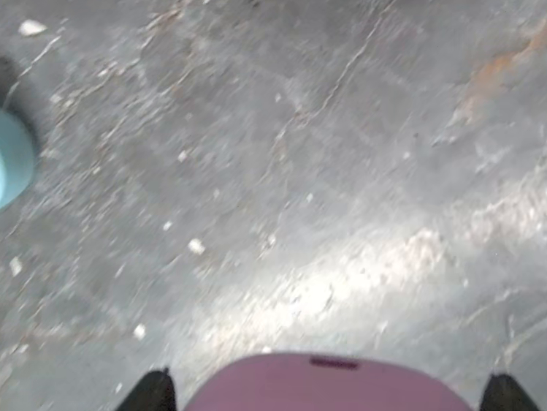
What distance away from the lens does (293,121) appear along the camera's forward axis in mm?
192

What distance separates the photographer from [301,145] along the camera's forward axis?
19.5cm

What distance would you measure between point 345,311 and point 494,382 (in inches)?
5.47

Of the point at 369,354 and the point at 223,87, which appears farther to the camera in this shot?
the point at 369,354

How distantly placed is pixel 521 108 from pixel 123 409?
0.16 meters

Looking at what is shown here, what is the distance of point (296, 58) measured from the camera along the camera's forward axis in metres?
0.18

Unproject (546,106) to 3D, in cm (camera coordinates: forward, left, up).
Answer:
(17.1, -10.3, 3.4)

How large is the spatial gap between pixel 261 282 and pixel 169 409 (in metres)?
0.14

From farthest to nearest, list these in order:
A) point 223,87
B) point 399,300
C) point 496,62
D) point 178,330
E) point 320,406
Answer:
point 178,330 → point 399,300 → point 223,87 → point 496,62 → point 320,406

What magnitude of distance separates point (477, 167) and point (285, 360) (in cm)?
13.2

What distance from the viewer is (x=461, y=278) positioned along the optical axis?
20.5 centimetres

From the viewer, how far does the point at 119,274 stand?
23.6cm

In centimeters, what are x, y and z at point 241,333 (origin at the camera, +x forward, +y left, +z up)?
(23.6, 1.3, -5.1)

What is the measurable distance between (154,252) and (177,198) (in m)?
0.03

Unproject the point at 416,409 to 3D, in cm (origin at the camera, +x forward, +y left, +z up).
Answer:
(7.6, -2.2, -2.7)

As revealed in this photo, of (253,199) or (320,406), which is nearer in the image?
(320,406)

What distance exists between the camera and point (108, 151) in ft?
0.70

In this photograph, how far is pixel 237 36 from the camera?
0.18 m

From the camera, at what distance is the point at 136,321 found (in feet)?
0.80

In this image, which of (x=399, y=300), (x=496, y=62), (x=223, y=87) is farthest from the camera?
(x=399, y=300)

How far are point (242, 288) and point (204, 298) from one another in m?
0.02

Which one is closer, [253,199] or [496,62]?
[496,62]

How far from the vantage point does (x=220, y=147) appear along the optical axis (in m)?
0.20
